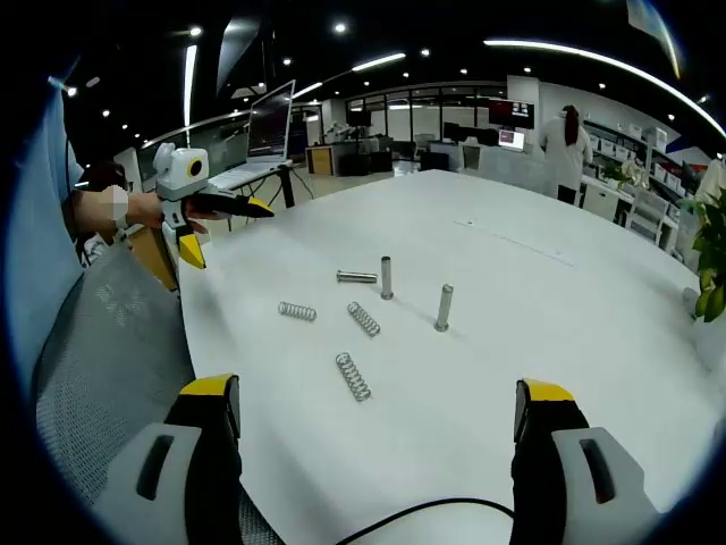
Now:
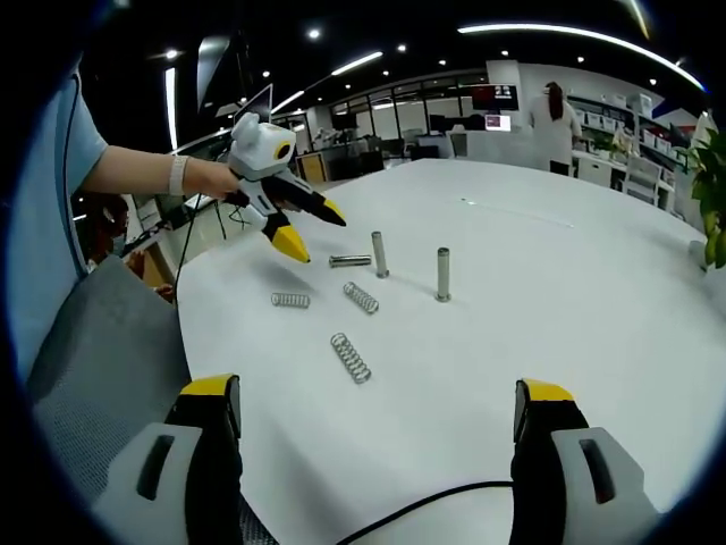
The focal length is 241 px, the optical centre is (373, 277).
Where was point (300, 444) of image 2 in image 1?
[303, 451]
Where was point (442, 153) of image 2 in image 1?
[452, 163]
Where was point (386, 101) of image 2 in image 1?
[402, 102]
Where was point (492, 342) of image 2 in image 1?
[481, 375]
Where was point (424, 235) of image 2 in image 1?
[428, 258]
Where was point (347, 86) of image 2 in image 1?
[366, 83]
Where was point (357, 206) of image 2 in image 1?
[364, 215]
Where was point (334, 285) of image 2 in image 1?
[339, 301]
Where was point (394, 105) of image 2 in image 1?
[410, 107]
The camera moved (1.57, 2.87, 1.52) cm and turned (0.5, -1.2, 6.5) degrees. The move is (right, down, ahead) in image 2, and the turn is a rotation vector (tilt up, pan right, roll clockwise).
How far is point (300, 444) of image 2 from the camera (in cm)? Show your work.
In image 1: (303, 451)
Lens distortion: too large to triangulate
Depth: about 14.0 cm
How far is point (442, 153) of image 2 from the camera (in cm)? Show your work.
In image 1: (452, 163)
Lens distortion: too large to triangulate
Depth: about 409.3 cm
